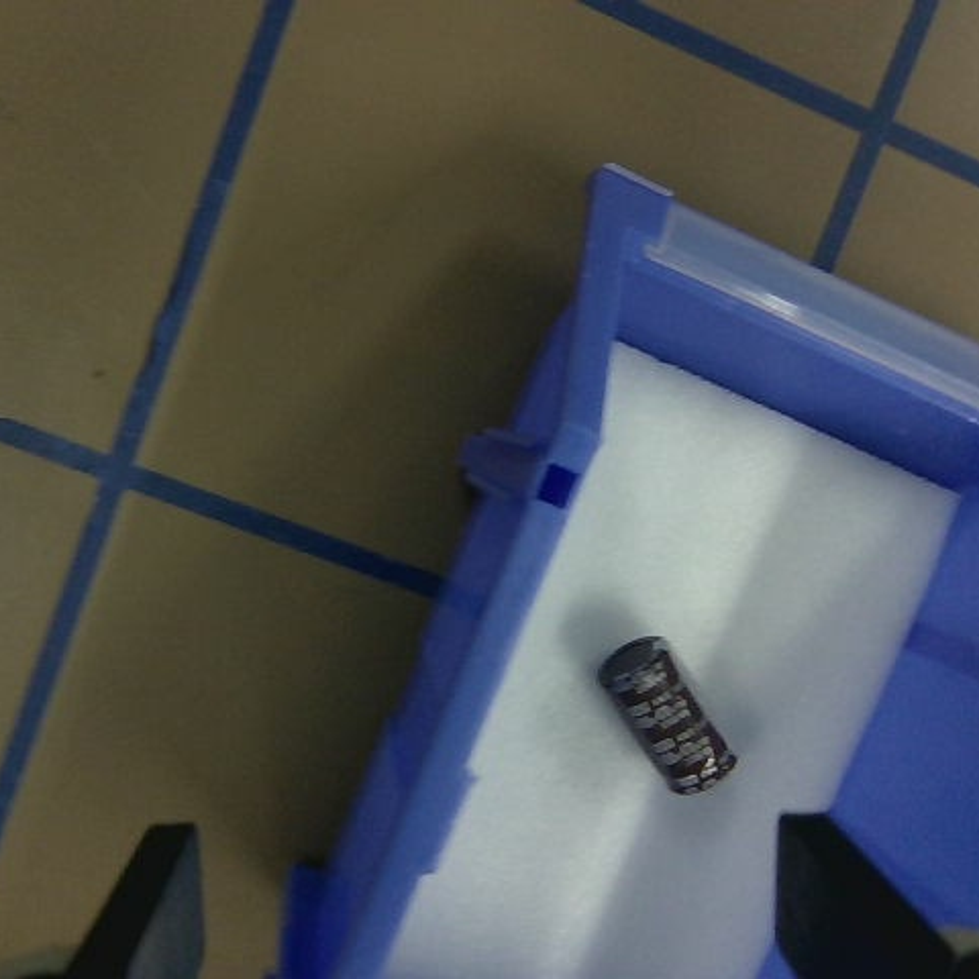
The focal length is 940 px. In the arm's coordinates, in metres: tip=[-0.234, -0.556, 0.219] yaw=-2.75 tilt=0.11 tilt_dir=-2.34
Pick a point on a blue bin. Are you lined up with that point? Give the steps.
Blue bin: at (537, 535)
Where the gripper would land: (386, 606)
Error right in the image ≈ 0.033 m
Error up in the image ≈ 0.040 m
Image right, in the arm's axes = (cos(yaw), sin(yaw)) = (cos(-2.75), sin(-2.75)) = (-0.924, -0.382)
Image up, in the arm's axes = (-sin(yaw), cos(yaw)) = (0.382, -0.924)
Move = error right × image right + error up × image up = 0.033 × (-0.924, -0.382) + 0.040 × (0.382, -0.924) = (-0.015, -0.050) m
New position = tip + move = (-0.234, -0.556) + (-0.015, -0.050) = (-0.249, -0.606) m
Distance to move = √((-0.015)² + (-0.050)²) = 0.052 m
Lined up (within 0.02 m)? 0.052 ≥ 0.02, so no
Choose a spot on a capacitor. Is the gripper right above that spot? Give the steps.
Capacitor: at (667, 714)
Where the gripper would land: (386, 606)
Error right in the image ≈ 0.108 m
Error up in the image ≈ -0.042 m
Image right, in the arm's axes = (cos(yaw), sin(yaw)) = (cos(-2.75), sin(-2.75)) = (-0.924, -0.382)
Image up, in the arm's axes = (-sin(yaw), cos(yaw)) = (0.382, -0.924)
Move = error right × image right + error up × image up = 0.108 × (-0.924, -0.382) + (-0.042) × (0.382, -0.924) = (-0.116, -0.002) m
New position = tip + move = (-0.234, -0.556) + (-0.116, -0.002) = (-0.350, -0.558) m
Distance to move = √((-0.116)² + (-0.002)²) = 0.116 m
Lined up (within 0.02 m)? 0.116 ≥ 0.02, so no
